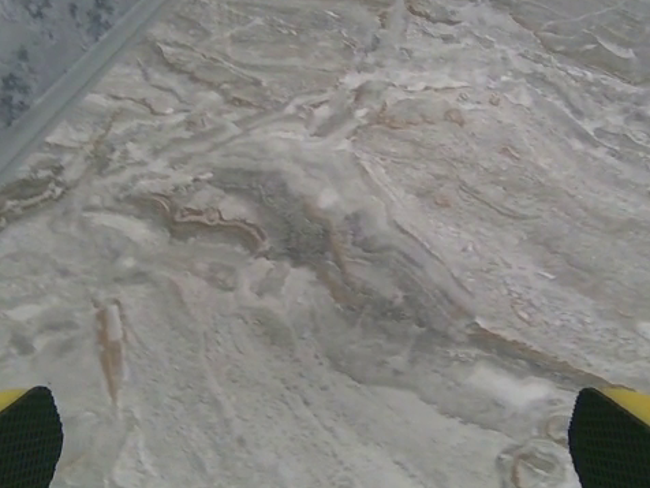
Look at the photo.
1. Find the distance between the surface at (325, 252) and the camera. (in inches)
11.4 inches
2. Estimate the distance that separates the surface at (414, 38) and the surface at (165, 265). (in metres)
0.254 metres
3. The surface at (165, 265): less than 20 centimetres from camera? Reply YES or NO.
NO
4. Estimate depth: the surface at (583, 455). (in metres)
0.092 metres
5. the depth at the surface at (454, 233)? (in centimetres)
30.0 centimetres
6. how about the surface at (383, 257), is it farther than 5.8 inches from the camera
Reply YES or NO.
YES
